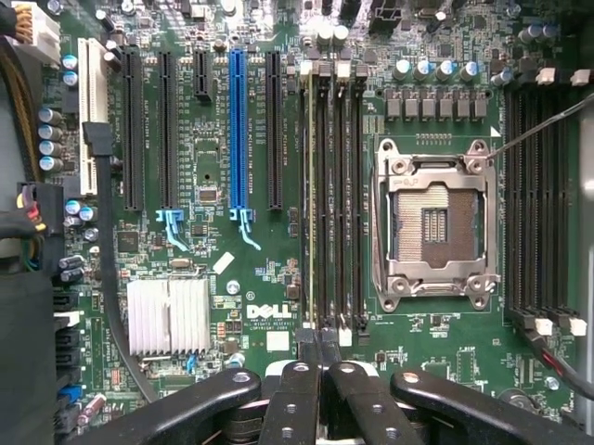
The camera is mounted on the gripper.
The distance from the camera to the spot at (33, 410) comes out to 176 mm.
In camera coordinates, the spot at (155, 340) has a depth of 209 mm.
In camera coordinates, the spot at (480, 368) has a depth of 224 mm.
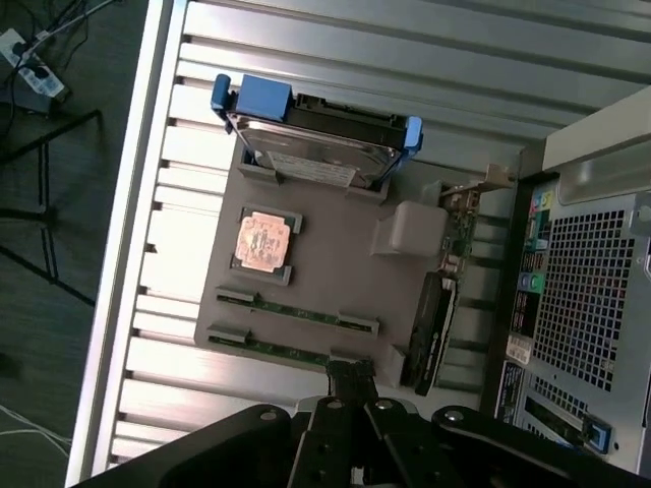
The distance from the camera to the spot at (63, 245) comes out to 1179 mm.
In camera coordinates, the spot at (246, 24) has a depth of 372 mm.
In camera coordinates, the spot at (204, 78) has a depth of 370 mm.
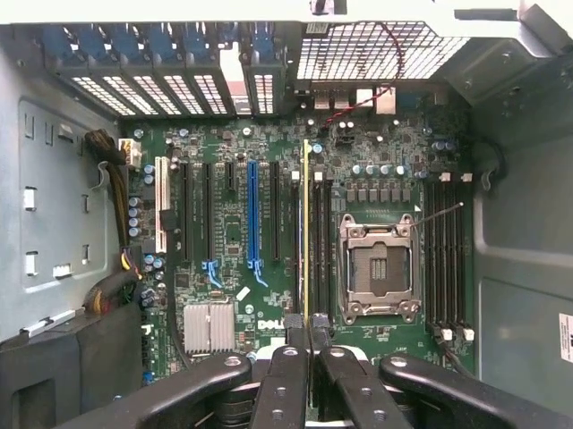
The distance from the camera to the spot at (290, 147) comes out to 329 mm.
In camera coordinates, the spot at (450, 273) has a depth of 328 mm.
In camera coordinates, the spot at (304, 57) has a depth of 253 mm.
